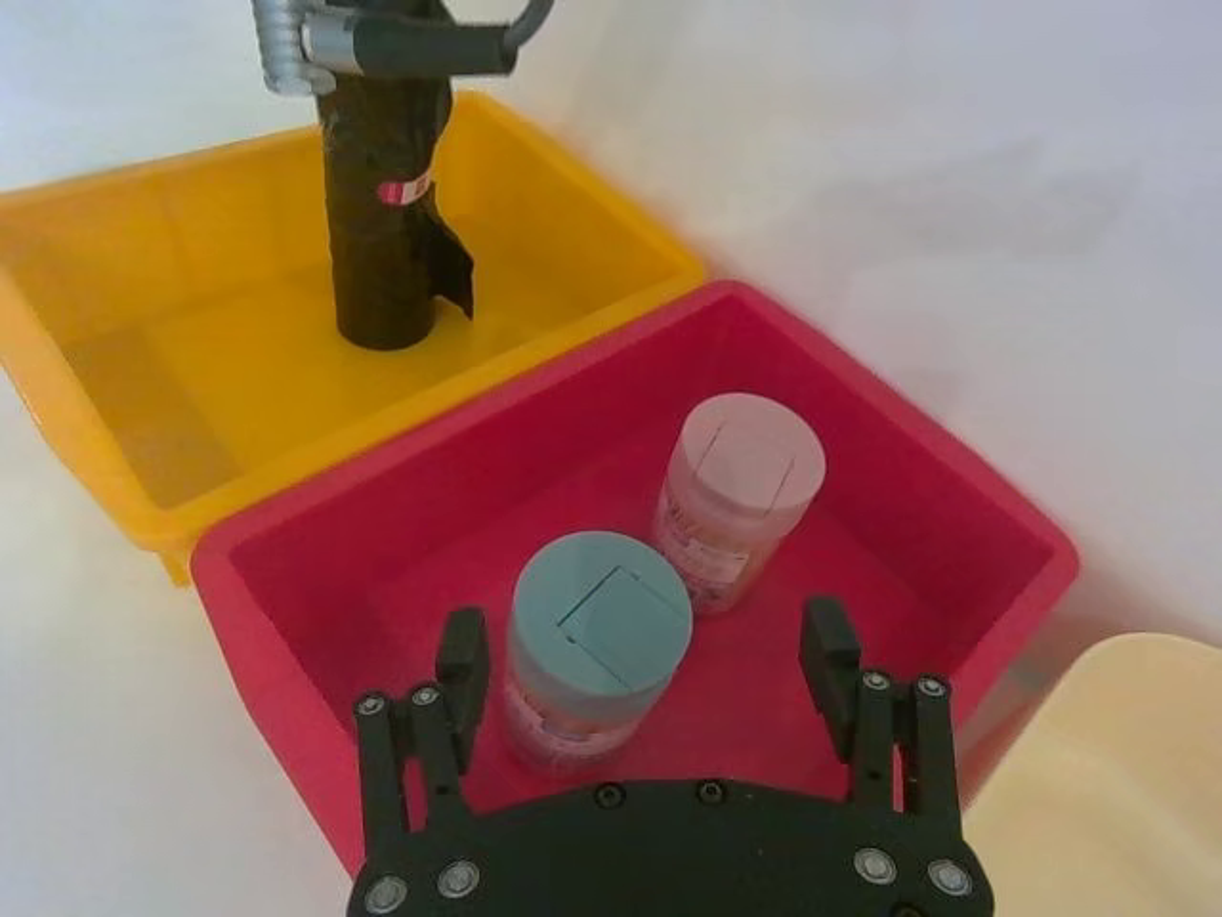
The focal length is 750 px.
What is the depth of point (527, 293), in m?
0.382
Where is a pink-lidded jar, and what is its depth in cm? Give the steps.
Pixel: (751, 461)
Edge pixels: (672, 452), (782, 539)
Apparent size = √((782 − 672)² + (539 − 452)²) = 140 px
Real size ≈ 4.6 cm
Depth = focal length × real size ÷ apparent size = 750 × 4.6 ÷ 140 = 24.6 cm
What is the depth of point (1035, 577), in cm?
25.2
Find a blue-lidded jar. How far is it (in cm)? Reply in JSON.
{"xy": [598, 614], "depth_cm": 19.9}
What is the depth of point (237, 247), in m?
0.333
